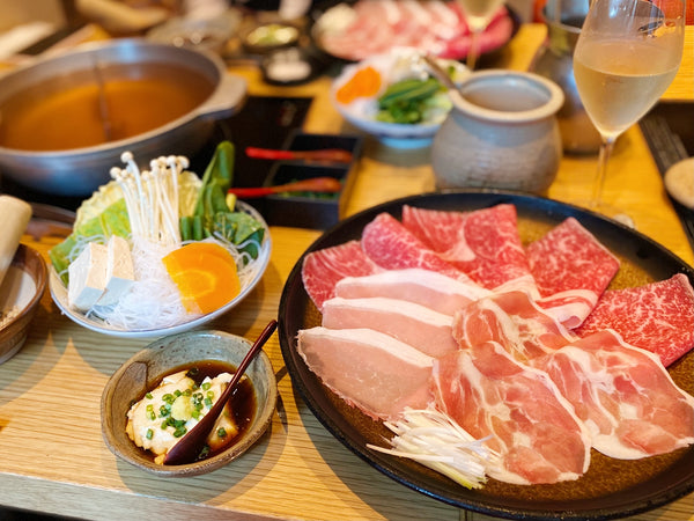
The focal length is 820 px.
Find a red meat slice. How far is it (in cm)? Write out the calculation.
Pixel: (512, 415)
Opposite edges: (443, 357), (582, 474)
Size in pixels = sqrt((582 - 443)**2 + (474 - 357)**2) = 182 px
Physical size ~ 11.7 cm
Depth = focal length * physical size / size in pixels = 820 * 11.7 / 182 = 52.7 cm
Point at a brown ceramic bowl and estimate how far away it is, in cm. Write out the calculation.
Pixel: (163, 365)
Opposite edges: (103, 418), (272, 369)
Size in pixels = sqrt((272 - 103)**2 + (418 - 369)**2) = 176 px
Physical size ~ 12.2 cm
Depth = focal length * physical size / size in pixels = 820 * 12.2 / 176 = 56.8 cm
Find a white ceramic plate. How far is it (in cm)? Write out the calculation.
Pixel: (171, 329)
Opposite edges: (72, 320), (266, 266)
Size in pixels = sqrt((266 - 72)**2 + (320 - 266)**2) = 201 px
Physical size ~ 15.1 cm
Depth = focal length * physical size / size in pixels = 820 * 15.1 / 201 = 61.6 cm
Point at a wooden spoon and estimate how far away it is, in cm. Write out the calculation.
Pixel: (209, 419)
Opposite edges: (175, 464), (277, 321)
Size in pixels = sqrt((277 - 175)**2 + (464 - 321)**2) = 176 px
Physical size ~ 11.4 cm
Depth = focal length * physical size / size in pixels = 820 * 11.4 / 176 = 53.1 cm
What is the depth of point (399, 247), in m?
0.64
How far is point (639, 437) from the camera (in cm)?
51.8
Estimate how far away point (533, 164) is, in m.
0.70
